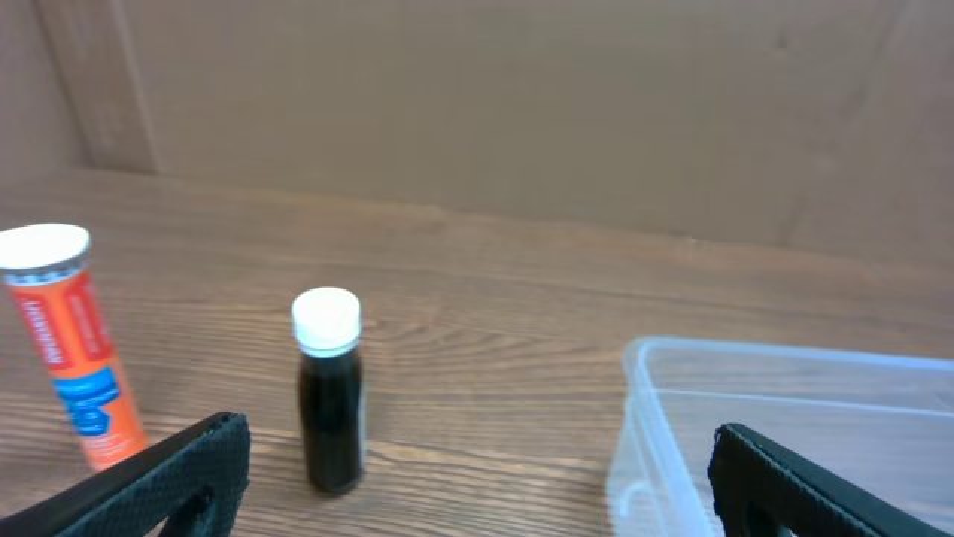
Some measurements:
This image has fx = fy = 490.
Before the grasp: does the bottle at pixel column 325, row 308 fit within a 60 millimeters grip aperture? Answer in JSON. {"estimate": true}
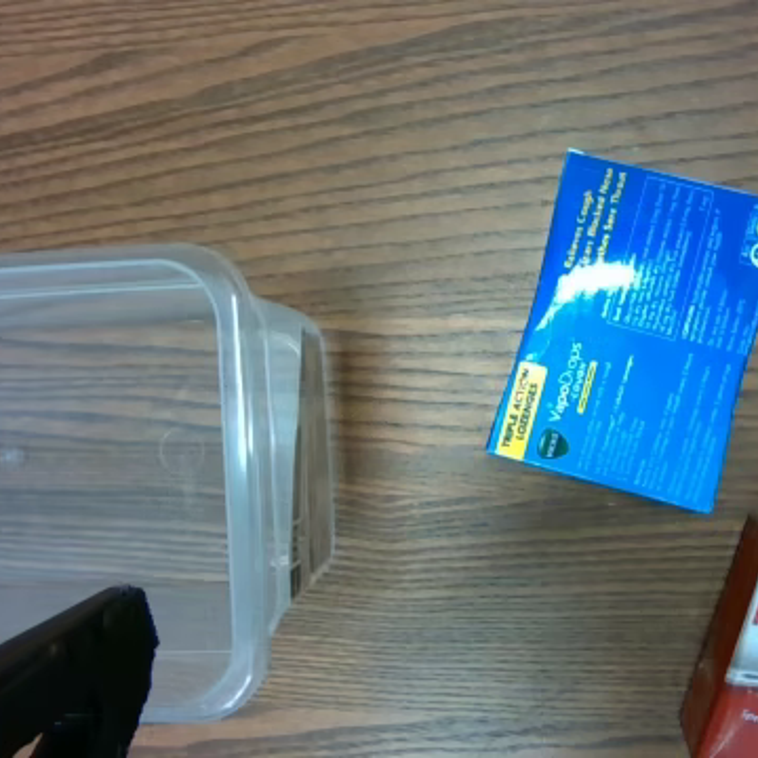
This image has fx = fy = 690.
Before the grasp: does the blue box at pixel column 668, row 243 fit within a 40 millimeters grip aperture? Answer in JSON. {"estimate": false}
